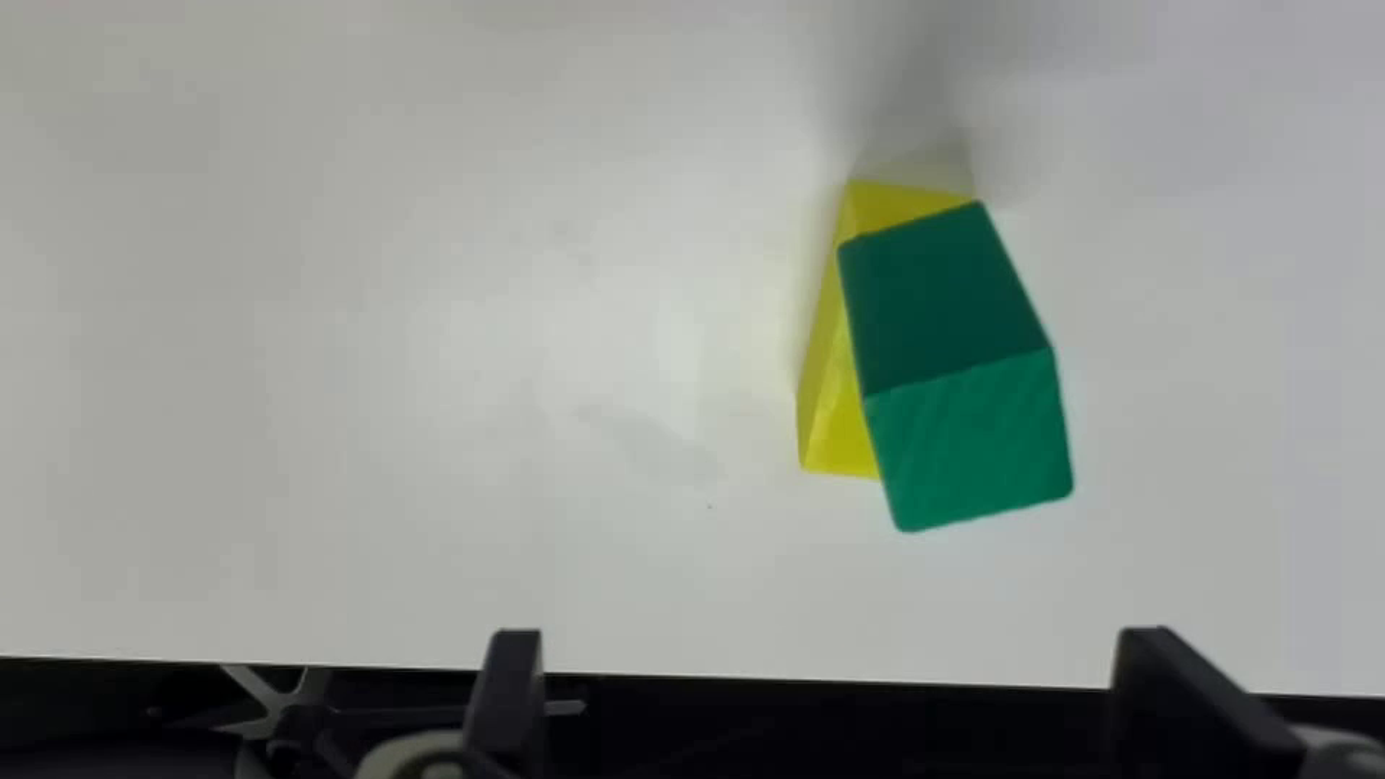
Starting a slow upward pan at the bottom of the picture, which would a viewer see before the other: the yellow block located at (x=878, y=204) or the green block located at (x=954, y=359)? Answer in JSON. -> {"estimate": "the green block"}
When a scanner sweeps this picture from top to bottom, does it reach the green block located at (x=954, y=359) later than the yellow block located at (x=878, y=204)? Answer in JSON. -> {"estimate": "yes"}
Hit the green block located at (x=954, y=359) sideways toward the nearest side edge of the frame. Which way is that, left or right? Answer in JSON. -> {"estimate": "right"}
